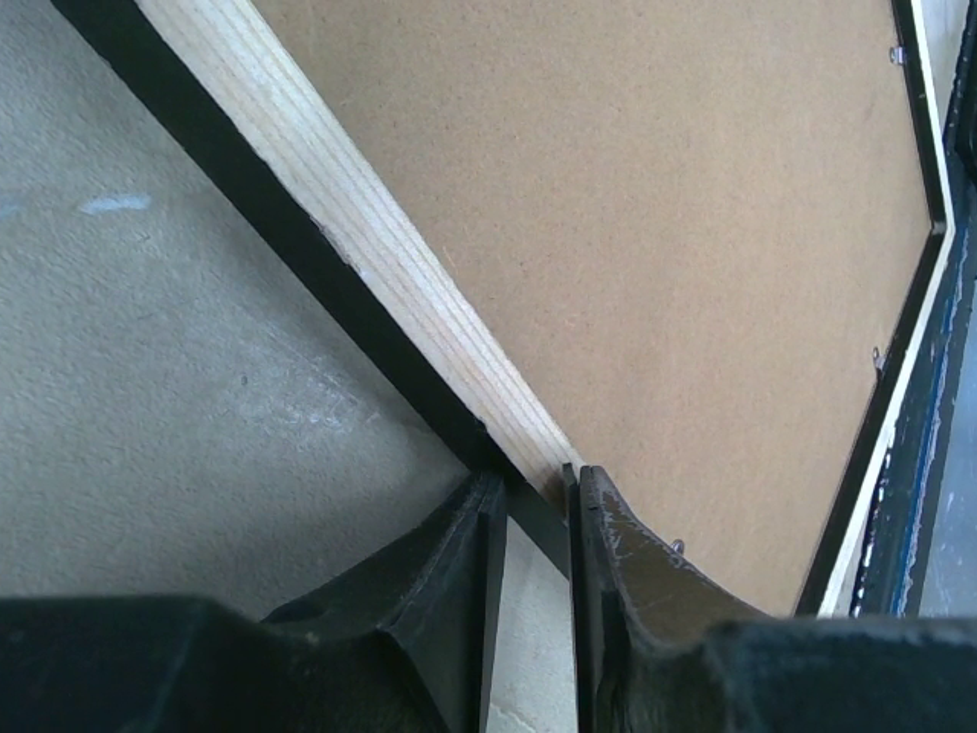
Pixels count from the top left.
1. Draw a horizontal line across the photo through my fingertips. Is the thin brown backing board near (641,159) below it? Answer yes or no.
No.
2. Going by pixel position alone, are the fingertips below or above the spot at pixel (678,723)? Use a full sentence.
In the picture, the fingertips are above the spot at pixel (678,723).
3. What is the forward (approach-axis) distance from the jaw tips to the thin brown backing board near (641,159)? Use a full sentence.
The forward distance from the fingertips along the approach axis to the thin brown backing board near (641,159) is 85 mm.
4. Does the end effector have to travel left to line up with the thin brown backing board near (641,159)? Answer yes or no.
no
